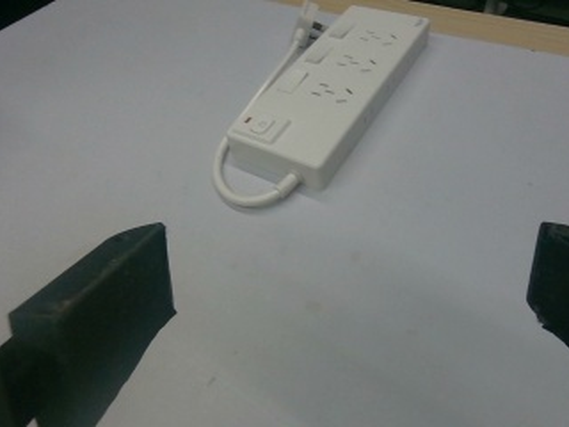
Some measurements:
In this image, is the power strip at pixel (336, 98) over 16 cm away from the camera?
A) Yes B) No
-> A)
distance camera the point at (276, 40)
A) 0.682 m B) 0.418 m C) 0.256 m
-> B)
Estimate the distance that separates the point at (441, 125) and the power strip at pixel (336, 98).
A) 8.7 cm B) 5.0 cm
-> A)
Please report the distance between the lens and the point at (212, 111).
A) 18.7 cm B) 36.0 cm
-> B)
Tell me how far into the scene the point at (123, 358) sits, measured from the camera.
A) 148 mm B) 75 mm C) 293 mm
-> B)
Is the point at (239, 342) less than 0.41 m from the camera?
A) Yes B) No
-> A)
